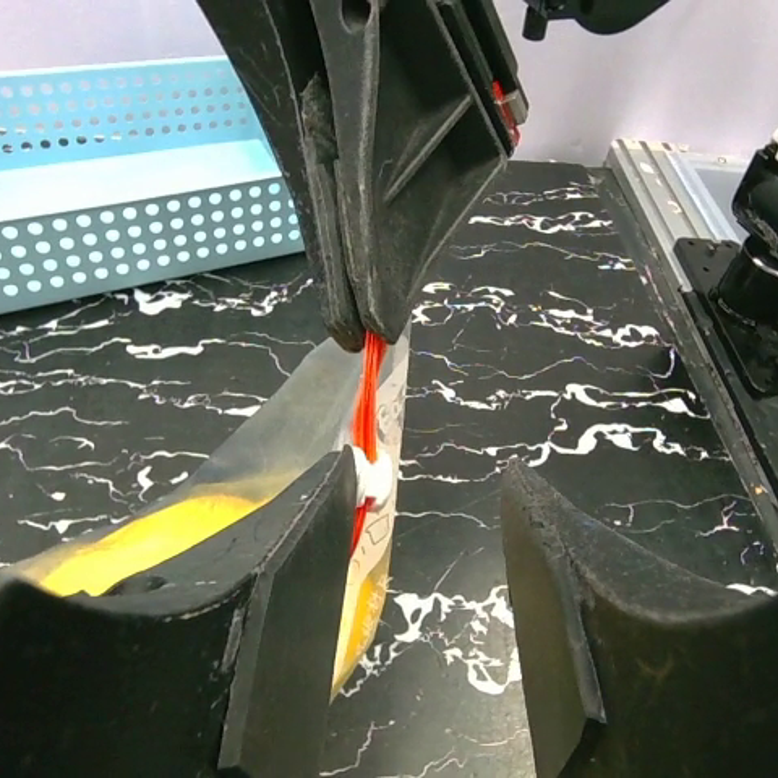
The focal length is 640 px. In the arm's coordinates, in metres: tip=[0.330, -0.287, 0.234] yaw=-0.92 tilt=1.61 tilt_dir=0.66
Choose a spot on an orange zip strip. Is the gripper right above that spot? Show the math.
Orange zip strip: pixel (367, 414)
Going straight down, the gripper lands at: (371, 731)
Offset right in the image ≈ -0.014 m
Offset up in the image ≈ 0.021 m
Image right, in the arm's axes = (cos(yaw), sin(yaw)) = (cos(-0.92), sin(-0.92)) = (0.606, -0.796)
Image up, in the arm's axes = (-sin(yaw), cos(yaw)) = (0.796, 0.606)
Move = offset right × image right + offset up × image up = -0.014 × (0.606, -0.796) + 0.021 × (0.796, 0.606) = (0.008, 0.024) m
New position = tip + move = (0.330, -0.287) + (0.008, 0.024) = (0.338, -0.263) m
Distance to move = √(0.008² + 0.024²) = 0.025 m
Lined up (within 0.02 m)? 0.025 ≥ 0.02, so no
